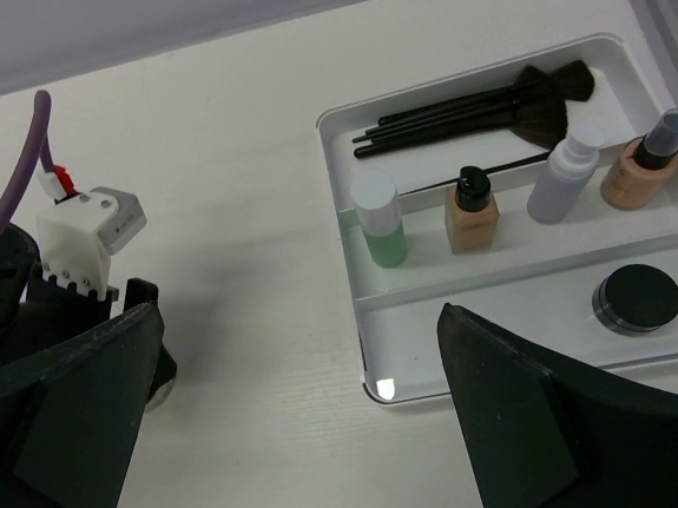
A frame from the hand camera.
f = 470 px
(1) From the fingertips, how far forward (along the gripper axis) is the green bottle located at (380,233)? Measure in mm. A rough figure will do.
Solution: 143
(2) Tell me whether the black jar is left or right of the end effector.
Solution: right
(3) gripper pushed 300 millimetres where it points... still short of the tan bottle located at (471,216)?
Solution: Nope
(4) How far is the white tray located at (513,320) in front of your fingers, counting only the direction they point? Measure in mm. A rough figure will do.
Solution: 111
(5) What side-to-side motion aligns the claw with the green bottle located at (380,233)? Measure in mm. A rough figure will do. Positive means left.
Solution: -58
(6) How far across, left or right, is the tan bottle located at (471,216) from the jaws? Measure in mm. A rough figure will do. Positive means left.
Solution: -122
